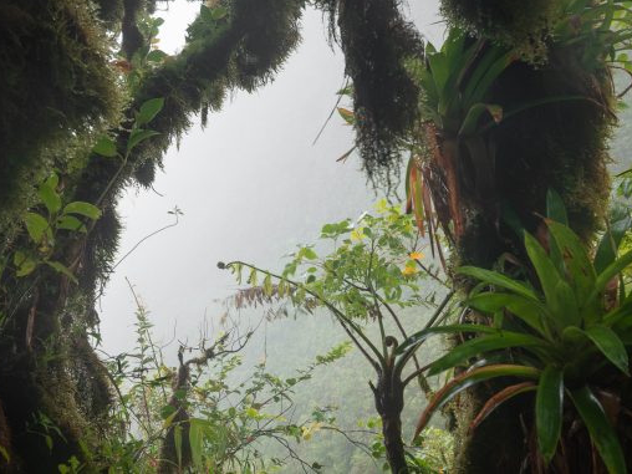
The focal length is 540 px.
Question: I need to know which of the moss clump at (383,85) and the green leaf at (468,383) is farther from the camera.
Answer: It would be the moss clump.

